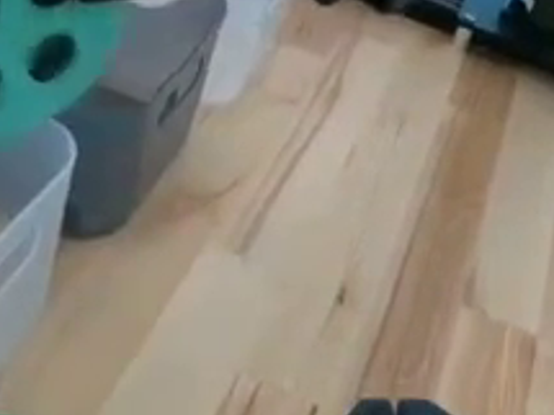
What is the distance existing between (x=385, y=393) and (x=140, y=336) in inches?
4.45

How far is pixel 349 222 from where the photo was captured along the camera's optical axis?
46.1 centimetres

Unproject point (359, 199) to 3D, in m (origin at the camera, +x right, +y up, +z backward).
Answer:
(0.048, 0.004, -0.479)

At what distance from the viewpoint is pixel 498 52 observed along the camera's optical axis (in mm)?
652

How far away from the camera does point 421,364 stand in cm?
39.2

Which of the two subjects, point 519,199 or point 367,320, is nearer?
point 367,320

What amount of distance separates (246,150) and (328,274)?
0.334 ft

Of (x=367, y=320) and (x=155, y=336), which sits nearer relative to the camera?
(x=155, y=336)

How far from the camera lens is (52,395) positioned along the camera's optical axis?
0.338 m

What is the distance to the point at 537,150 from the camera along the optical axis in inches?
22.03

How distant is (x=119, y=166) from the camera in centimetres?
38.5

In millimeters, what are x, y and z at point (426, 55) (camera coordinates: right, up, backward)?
(111, 111, -626)

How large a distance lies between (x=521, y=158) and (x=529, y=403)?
209 mm

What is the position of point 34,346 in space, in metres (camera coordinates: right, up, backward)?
(-0.102, -0.059, -0.356)

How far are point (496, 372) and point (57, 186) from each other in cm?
22.2

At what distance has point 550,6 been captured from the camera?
2.075 ft

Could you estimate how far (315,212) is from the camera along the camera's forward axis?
0.461 m

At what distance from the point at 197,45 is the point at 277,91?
0.132 metres

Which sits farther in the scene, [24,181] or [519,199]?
[519,199]

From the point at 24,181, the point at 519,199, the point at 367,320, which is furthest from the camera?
the point at 519,199

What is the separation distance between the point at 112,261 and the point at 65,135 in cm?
8.3

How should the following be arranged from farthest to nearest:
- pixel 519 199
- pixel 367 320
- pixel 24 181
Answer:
1. pixel 519 199
2. pixel 367 320
3. pixel 24 181

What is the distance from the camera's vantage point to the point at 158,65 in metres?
0.462
